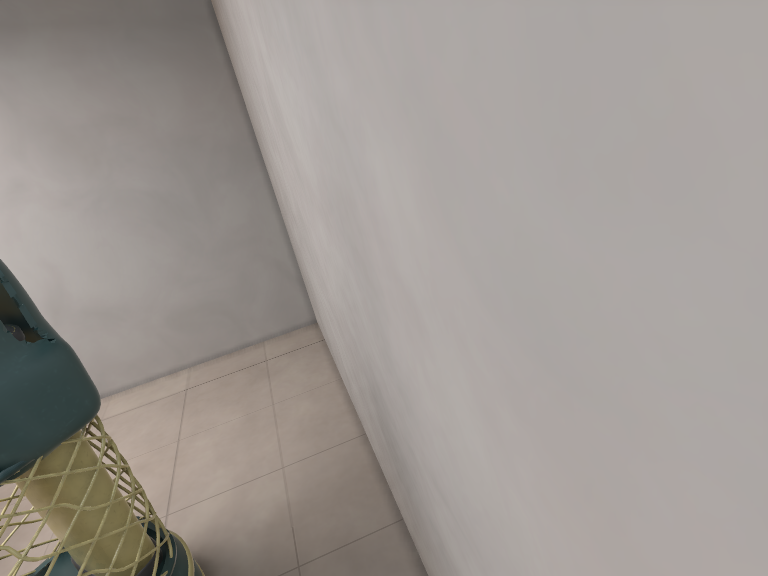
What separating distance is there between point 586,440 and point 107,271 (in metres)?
2.73

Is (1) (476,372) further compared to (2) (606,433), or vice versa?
(1) (476,372)

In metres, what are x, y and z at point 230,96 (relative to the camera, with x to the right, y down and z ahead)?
(-0.784, -0.978, 2.352)

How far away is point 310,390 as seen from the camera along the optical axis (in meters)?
2.25

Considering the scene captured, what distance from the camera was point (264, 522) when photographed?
5.234ft

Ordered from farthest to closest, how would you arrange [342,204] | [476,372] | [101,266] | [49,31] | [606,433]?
[101,266], [49,31], [342,204], [476,372], [606,433]

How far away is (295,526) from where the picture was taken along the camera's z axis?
1.55 m

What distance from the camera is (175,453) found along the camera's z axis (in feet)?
6.73

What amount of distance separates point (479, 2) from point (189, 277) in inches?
104.57

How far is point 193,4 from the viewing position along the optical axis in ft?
7.15

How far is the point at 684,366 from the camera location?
0.14m

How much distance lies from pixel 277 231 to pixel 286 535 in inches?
64.18

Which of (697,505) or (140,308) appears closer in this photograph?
(697,505)

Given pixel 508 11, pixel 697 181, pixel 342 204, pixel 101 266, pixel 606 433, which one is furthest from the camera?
pixel 101 266

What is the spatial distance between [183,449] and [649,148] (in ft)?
7.53

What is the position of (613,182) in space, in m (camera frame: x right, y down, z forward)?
(0.073, -0.033, 0.146)

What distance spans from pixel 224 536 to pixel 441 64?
175.8 centimetres

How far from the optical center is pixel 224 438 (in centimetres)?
206.7

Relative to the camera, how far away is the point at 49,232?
230.7 cm

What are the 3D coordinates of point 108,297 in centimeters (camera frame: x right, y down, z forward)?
(-149.1, 5.1, 249.0)

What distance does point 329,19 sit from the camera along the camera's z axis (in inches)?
15.33

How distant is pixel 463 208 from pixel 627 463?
147 mm
